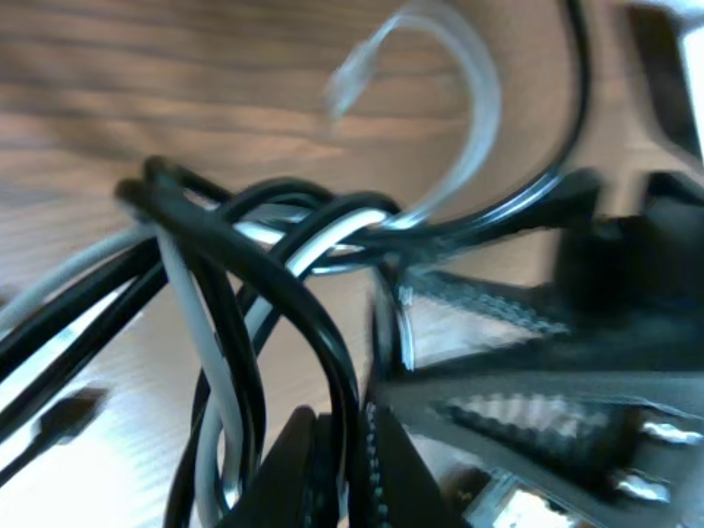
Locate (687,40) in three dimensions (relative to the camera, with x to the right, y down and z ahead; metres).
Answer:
(0.072, -0.048, 0.103)

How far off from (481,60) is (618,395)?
0.382m

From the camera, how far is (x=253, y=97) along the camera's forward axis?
0.844ft

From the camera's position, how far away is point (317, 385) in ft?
1.104

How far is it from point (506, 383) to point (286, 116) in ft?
0.703

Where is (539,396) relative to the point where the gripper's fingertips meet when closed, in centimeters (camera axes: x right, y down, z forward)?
(4.5, -0.4, 1.4)

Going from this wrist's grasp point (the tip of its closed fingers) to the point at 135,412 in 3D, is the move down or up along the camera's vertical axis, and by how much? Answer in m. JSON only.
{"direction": "down", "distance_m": 0.042}

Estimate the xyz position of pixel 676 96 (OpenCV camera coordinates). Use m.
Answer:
(0.078, -0.040, 0.114)

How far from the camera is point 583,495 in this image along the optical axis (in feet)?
0.381

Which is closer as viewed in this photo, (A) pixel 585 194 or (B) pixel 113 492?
(A) pixel 585 194

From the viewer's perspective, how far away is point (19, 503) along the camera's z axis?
0.208 meters

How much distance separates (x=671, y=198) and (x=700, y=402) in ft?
0.270

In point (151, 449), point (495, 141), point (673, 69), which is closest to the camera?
point (673, 69)

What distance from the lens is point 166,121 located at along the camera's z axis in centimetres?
22.5

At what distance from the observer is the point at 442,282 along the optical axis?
0.179 metres

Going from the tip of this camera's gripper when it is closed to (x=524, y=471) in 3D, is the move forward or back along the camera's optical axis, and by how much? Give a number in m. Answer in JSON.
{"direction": "forward", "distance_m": 0.025}

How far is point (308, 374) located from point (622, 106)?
683mm

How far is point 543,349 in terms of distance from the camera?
0.111 m

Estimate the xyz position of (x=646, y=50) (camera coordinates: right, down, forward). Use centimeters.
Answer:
(7.2, -5.2, 11.7)

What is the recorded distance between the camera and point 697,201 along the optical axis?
142mm

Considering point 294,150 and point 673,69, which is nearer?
point 673,69

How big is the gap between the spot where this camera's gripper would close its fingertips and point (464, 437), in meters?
0.041

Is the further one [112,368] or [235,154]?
[235,154]

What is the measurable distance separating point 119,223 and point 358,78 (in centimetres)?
17.9

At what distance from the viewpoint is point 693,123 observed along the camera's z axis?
0.114 meters

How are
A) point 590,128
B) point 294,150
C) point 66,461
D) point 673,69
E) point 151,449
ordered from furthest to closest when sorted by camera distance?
1. point 590,128
2. point 294,150
3. point 151,449
4. point 66,461
5. point 673,69

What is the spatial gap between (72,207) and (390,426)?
182 millimetres
